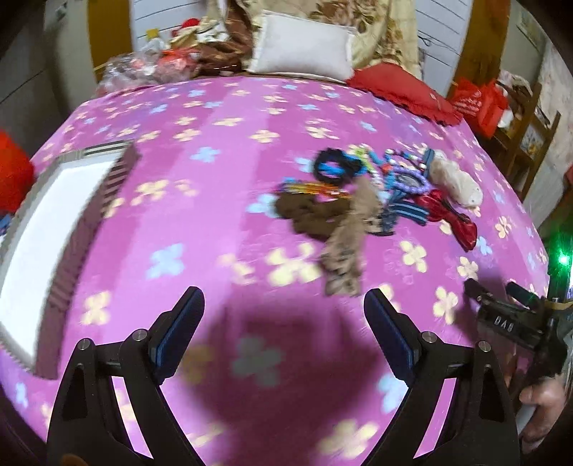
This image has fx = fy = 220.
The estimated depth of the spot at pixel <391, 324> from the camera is 80 millimetres.
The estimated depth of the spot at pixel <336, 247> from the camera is 166 millimetres.
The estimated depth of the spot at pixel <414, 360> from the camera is 60 millimetres.
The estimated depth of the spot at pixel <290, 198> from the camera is 211 millimetres.
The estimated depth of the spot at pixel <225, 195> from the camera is 234 millimetres.
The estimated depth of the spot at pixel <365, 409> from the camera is 120 millimetres.
